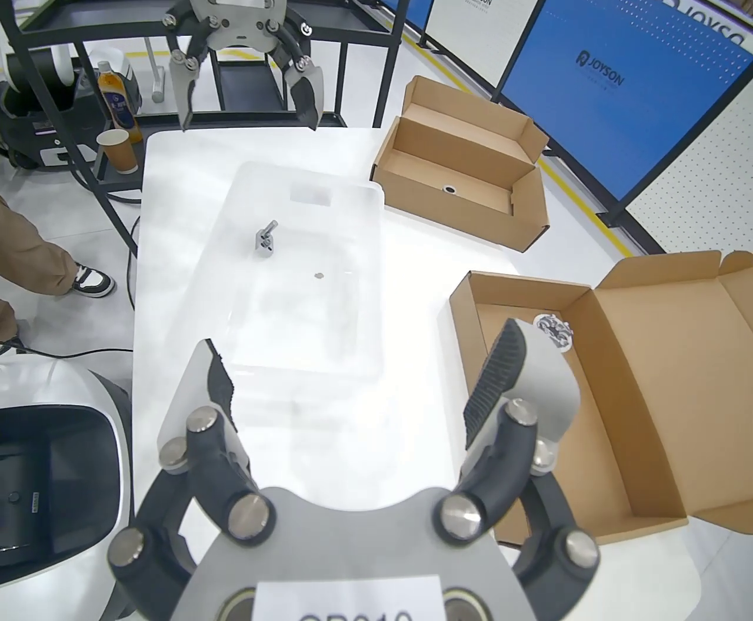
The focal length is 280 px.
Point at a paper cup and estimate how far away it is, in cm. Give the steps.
Pixel: (116, 151)
Endpoints: (110, 129), (124, 174)
Apparent size = √((124 − 110)² + (174 − 129)²) = 47 px
Real size ≈ 12.5 cm
Depth = focal length × real size ÷ apparent size = 280 × 12.5 ÷ 47 = 74.5 cm
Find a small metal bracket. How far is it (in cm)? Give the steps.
Pixel: (266, 239)
Endpoints: (262, 256), (267, 225)
Apparent size = √((267 − 262)² + (256 − 225)²) = 31 px
Real size ≈ 4.9 cm
Depth = focal length × real size ÷ apparent size = 280 × 4.9 ÷ 31 = 44.3 cm
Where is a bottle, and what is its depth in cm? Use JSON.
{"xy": [113, 100], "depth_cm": 71.7}
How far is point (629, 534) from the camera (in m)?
0.25
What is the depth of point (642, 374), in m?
0.34
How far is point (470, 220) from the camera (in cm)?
51.6
